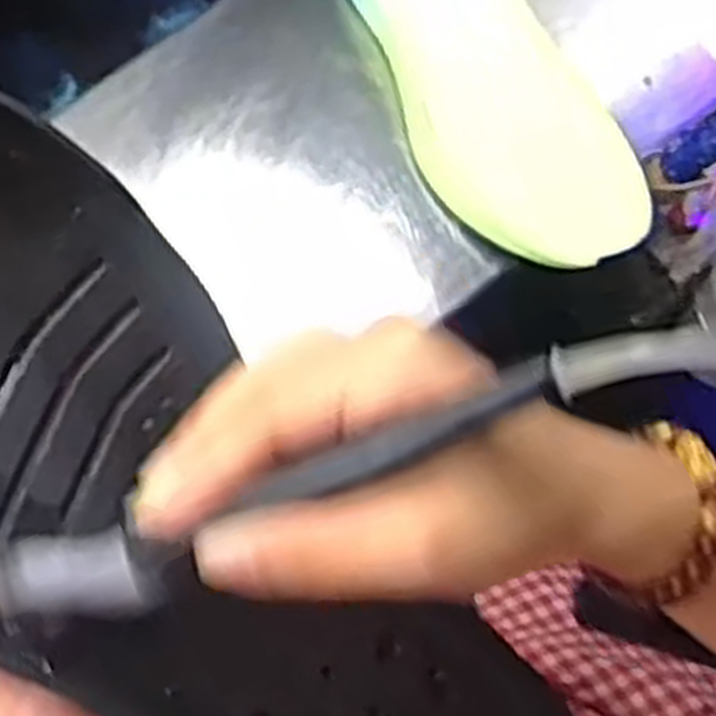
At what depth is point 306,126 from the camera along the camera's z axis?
2.290ft

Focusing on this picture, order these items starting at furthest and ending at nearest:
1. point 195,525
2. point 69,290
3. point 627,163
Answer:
point 627,163
point 69,290
point 195,525

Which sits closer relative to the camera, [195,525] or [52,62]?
[195,525]

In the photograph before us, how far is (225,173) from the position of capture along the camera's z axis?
2.255 ft

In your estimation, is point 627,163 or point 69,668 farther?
point 627,163

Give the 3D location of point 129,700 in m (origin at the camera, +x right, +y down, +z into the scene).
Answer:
(-0.067, 0.100, 0.341)

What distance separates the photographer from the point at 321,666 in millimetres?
383

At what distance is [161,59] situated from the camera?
693mm

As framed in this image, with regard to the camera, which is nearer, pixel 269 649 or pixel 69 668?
pixel 69 668

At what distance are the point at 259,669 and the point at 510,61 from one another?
0.421m

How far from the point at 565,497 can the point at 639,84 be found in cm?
46.6

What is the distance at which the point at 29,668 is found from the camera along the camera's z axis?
322mm

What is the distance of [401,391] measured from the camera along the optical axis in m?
0.287

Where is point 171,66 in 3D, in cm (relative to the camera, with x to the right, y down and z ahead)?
(-11.2, -17.6, 69.5)

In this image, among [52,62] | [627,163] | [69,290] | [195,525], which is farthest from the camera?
[52,62]

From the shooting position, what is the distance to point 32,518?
0.333 metres

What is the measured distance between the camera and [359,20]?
70.1 centimetres

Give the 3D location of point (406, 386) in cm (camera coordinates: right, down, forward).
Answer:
(1.2, 0.7, 28.8)

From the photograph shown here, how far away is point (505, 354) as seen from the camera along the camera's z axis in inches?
27.56

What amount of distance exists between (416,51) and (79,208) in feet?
1.304

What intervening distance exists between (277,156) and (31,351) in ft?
1.262

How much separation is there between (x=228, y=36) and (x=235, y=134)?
65 mm
